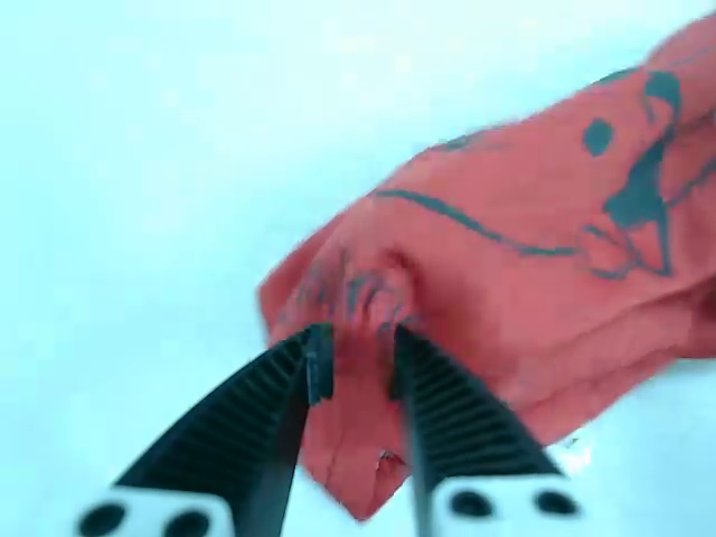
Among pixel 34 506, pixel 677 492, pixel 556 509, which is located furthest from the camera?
pixel 34 506

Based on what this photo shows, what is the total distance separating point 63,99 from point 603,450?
28.9 centimetres

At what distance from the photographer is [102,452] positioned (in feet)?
0.801

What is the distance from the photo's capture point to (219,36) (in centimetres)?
22.6

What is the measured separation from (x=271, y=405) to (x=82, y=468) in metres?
0.199

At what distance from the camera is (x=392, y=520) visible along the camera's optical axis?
227mm

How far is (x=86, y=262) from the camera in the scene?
24.0cm

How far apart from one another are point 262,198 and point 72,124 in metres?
0.098

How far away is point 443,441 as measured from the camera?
3.60 inches

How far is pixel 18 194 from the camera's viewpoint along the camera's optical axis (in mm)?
243

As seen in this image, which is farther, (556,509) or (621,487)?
(621,487)

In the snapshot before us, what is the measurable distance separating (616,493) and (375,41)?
0.218m

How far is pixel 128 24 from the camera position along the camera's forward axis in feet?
0.758

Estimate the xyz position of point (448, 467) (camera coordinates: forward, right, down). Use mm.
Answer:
(85, 15, 33)

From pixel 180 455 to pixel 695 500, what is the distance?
8.71 inches

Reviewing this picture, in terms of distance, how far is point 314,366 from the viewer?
0.396ft

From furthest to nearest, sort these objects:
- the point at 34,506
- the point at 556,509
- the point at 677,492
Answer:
the point at 34,506 → the point at 677,492 → the point at 556,509

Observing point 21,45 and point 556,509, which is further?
point 21,45

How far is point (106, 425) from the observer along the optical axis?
243mm

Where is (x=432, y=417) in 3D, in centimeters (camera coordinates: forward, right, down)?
(9.8, 1.4, 2.9)

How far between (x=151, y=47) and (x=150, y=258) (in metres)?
0.096

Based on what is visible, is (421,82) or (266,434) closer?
(266,434)

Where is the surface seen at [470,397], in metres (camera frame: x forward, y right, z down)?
(0.102, 0.023, 0.026)
